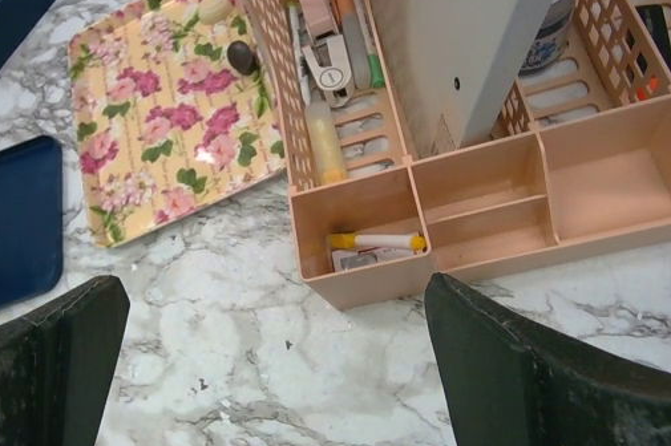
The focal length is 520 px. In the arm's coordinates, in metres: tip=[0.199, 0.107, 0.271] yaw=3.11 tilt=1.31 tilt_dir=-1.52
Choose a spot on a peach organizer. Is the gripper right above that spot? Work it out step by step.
Peach organizer: at (586, 171)
Where the gripper would land: (400, 385)
Gap right in the image ≈ 0.147 m
Gap up in the image ≈ 0.135 m
Image right, in the arm's axes = (cos(yaw), sin(yaw)) = (cos(3.11), sin(3.11)) = (-1.000, 0.032)
Image up, in the arm's axes = (-sin(yaw), cos(yaw)) = (-0.032, -1.000)
Move = gap right * image right + gap up * image up = 0.147 * (-1.000, 0.032) + 0.135 * (-0.032, -1.000) = (-0.151, -0.130) m
New position = tip + move = (0.199, 0.107) + (-0.151, -0.130) = (0.048, -0.023) m
Distance to move = sqrt((-0.151)^2 + (-0.130)^2) = 0.199 m
Lined up (within 0.02 m)? 0.199 >= 0.02, so no
